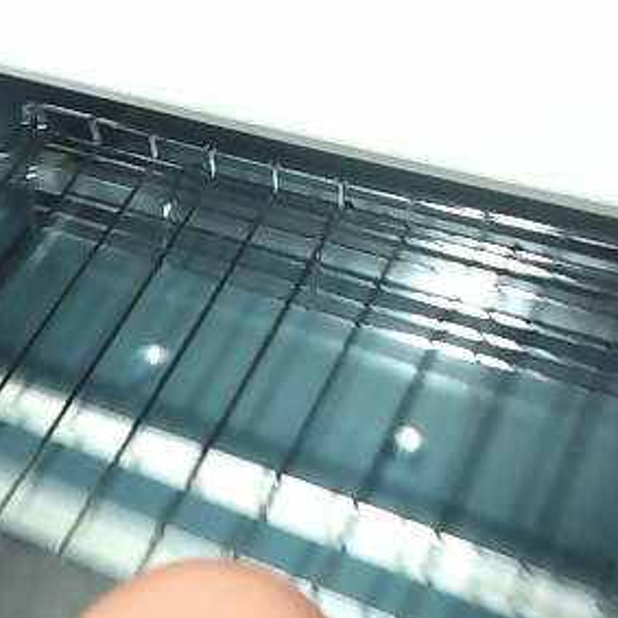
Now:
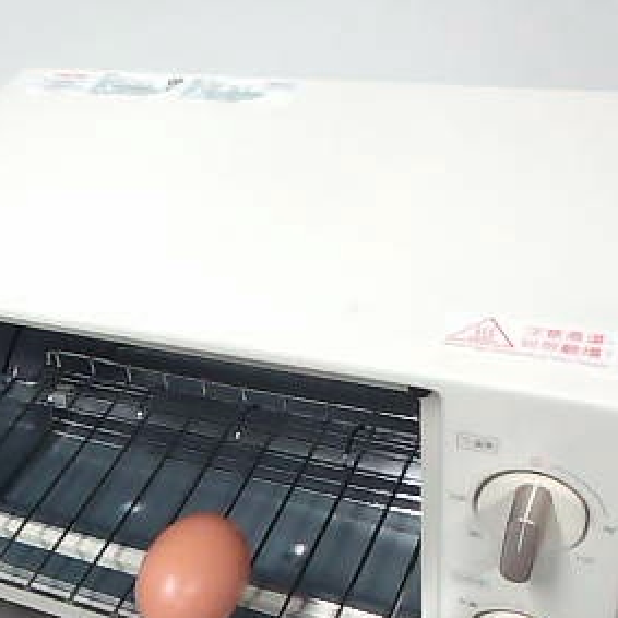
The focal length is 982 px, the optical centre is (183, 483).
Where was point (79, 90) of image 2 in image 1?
out of view
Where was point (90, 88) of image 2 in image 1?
out of view
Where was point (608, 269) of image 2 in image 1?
out of view
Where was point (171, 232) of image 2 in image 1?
out of view
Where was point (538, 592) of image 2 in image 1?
out of view
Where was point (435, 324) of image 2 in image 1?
out of view
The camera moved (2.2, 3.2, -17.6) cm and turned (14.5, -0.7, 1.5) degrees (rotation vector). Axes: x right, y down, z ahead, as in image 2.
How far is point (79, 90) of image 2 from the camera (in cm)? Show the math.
In image 1: out of view, so can't triangulate
Estimated depth ≈ 51.5 cm
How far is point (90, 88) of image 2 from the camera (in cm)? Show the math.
In image 1: out of view, so can't triangulate
Estimated depth ≈ 51.3 cm
